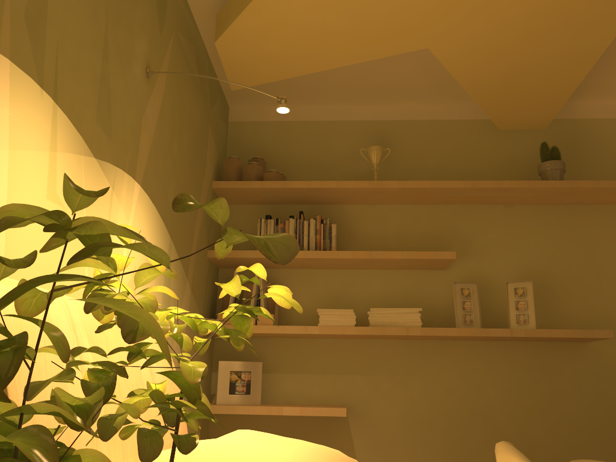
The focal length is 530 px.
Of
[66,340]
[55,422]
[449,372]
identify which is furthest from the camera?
[449,372]

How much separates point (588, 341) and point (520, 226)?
733 mm

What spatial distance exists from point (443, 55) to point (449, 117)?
0.96 metres

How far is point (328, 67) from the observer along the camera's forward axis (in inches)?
101

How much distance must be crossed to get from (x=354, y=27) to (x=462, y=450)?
2.20 m

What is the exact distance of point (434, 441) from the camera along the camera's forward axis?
286 cm

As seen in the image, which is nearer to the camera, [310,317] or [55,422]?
[55,422]

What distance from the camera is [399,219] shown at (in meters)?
3.20

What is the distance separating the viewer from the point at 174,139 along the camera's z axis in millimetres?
2295

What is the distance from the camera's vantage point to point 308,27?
2.27 meters

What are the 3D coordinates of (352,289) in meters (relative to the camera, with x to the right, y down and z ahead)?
(0.26, 0.34, 3.10)

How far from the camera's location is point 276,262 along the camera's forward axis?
0.33 metres

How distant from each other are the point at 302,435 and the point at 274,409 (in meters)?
0.36

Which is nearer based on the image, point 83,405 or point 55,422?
point 83,405

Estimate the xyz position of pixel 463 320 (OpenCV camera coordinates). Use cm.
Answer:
(83, 48, 285)

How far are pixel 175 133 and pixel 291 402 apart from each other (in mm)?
1583

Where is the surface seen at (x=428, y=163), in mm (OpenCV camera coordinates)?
(743, -417, 3286)

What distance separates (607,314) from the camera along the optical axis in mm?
2988

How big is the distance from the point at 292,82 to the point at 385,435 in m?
2.07

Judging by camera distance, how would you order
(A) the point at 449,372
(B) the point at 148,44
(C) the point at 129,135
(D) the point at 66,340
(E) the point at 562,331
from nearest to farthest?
(D) the point at 66,340 < (C) the point at 129,135 < (B) the point at 148,44 < (E) the point at 562,331 < (A) the point at 449,372

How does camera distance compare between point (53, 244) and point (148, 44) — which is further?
point (148, 44)

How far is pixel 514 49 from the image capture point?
7.85ft

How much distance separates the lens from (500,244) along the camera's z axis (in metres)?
3.12
